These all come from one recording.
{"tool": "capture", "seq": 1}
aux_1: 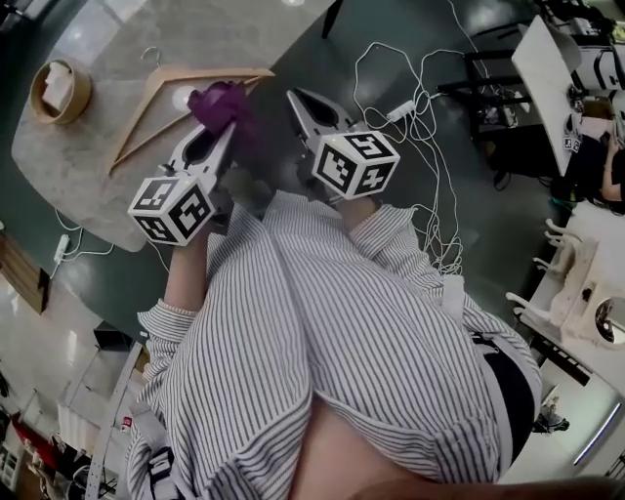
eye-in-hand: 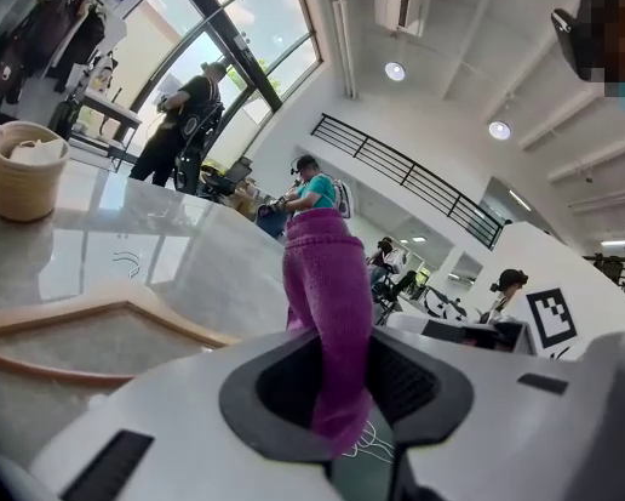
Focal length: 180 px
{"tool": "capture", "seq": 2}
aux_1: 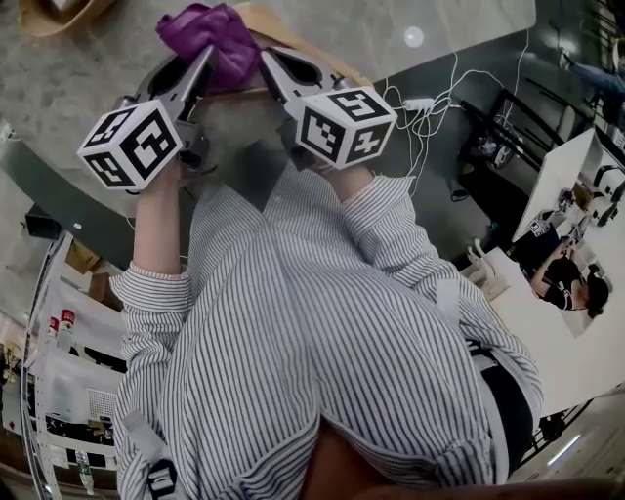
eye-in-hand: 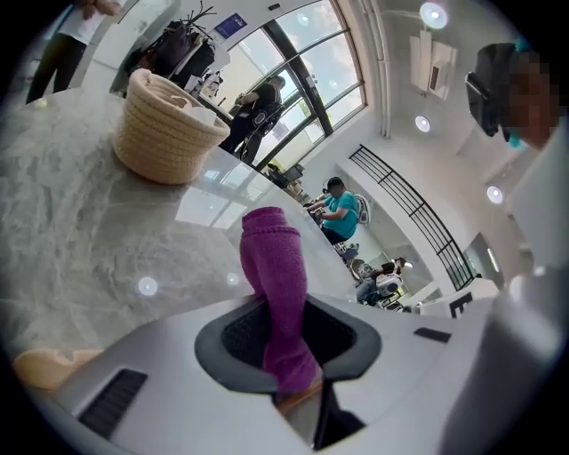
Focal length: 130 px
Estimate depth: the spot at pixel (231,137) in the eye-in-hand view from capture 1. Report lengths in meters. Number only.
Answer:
3.54
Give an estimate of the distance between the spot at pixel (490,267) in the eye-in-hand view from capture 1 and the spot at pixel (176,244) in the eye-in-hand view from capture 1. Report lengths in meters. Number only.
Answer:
5.47
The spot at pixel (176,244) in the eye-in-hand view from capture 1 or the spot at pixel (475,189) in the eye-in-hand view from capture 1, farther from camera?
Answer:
spot at pixel (475,189) in the eye-in-hand view from capture 1
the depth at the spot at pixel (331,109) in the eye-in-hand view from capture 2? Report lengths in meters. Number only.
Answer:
3.16
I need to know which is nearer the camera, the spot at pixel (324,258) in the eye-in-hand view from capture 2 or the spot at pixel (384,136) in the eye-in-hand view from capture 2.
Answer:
spot at pixel (324,258) in the eye-in-hand view from capture 2
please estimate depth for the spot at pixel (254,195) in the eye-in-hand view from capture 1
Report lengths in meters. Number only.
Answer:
4.10
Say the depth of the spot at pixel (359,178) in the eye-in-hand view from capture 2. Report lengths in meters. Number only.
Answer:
4.31
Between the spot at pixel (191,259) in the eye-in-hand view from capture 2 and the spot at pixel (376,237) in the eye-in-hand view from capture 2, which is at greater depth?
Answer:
spot at pixel (376,237) in the eye-in-hand view from capture 2
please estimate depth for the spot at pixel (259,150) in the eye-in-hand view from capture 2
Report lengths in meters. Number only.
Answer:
3.35
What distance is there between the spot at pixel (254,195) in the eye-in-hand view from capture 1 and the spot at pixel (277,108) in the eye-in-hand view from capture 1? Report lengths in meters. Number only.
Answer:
2.25
